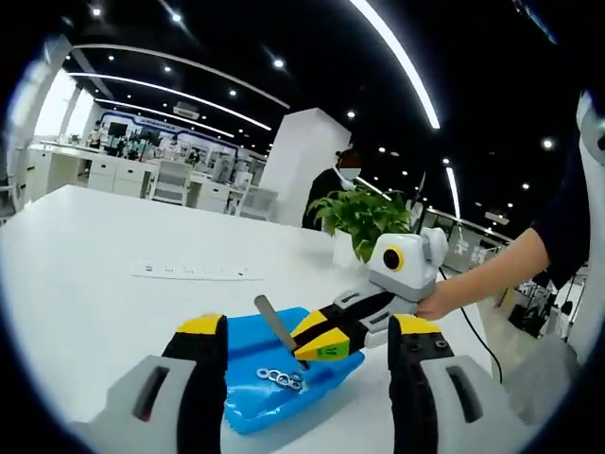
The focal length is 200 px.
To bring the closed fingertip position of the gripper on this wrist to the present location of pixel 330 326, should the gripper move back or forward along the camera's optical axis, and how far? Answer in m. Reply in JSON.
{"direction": "forward", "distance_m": 0.069}

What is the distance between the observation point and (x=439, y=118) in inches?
76.05

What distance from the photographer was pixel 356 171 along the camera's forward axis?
149.5cm

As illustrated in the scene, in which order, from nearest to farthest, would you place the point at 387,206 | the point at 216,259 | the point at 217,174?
the point at 216,259, the point at 387,206, the point at 217,174

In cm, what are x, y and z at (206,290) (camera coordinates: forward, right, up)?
(30.2, -17.3, -11.0)

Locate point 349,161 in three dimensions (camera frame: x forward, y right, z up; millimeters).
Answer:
(1473, 332, 514)

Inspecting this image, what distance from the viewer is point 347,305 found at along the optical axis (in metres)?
0.20

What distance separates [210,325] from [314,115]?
141.73 inches

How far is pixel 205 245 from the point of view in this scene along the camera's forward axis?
48.6 cm

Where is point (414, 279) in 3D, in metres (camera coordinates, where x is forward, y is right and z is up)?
(0.178, 0.110, -0.053)

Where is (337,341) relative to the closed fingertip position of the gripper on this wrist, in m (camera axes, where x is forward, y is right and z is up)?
(0.034, 0.023, -0.039)

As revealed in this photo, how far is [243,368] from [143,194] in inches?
98.40

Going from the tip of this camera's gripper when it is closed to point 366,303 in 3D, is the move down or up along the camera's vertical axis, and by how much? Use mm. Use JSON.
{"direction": "down", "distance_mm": 29}

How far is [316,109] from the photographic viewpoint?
309.5 centimetres

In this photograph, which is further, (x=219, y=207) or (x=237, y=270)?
(x=219, y=207)

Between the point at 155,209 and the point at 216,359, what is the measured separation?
75.5cm

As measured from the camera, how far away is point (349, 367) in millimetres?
177

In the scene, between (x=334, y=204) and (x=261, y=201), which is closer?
(x=334, y=204)

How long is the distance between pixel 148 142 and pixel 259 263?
524.2 centimetres

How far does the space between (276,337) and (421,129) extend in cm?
383.1

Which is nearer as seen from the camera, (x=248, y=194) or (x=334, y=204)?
(x=334, y=204)

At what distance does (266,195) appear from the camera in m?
2.60

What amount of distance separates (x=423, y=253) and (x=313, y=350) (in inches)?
5.72

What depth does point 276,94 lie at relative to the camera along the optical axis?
3.25m

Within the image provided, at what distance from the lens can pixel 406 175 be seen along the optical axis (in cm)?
457.2

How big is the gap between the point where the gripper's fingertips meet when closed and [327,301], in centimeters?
33.1

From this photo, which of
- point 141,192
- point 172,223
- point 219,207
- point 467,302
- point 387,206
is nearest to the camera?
point 467,302
